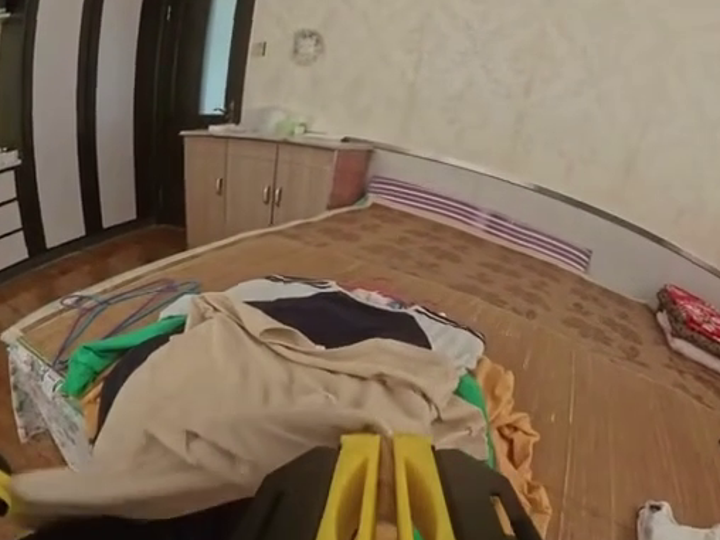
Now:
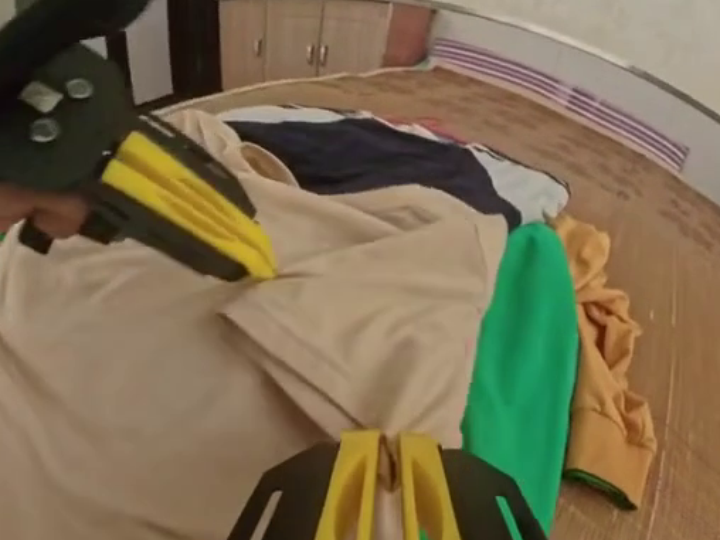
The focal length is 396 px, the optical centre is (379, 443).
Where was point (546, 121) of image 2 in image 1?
[467, 249]
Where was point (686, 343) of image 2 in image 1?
[580, 433]
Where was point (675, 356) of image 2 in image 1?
[570, 445]
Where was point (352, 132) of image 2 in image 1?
[330, 309]
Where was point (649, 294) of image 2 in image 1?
[551, 400]
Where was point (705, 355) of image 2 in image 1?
[596, 438]
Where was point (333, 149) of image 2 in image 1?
[319, 326]
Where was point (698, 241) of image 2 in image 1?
[596, 339]
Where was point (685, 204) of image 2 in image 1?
[587, 304]
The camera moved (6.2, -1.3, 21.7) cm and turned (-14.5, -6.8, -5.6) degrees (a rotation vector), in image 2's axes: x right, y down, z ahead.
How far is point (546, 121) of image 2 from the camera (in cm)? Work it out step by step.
Match in image 1: (467, 249)
Lens distortion: too large to triangulate
Estimated depth ≈ 108.4 cm
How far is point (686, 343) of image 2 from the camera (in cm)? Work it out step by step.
Match in image 1: (580, 433)
Lens distortion: too large to triangulate
Estimated depth ≈ 47.4 cm
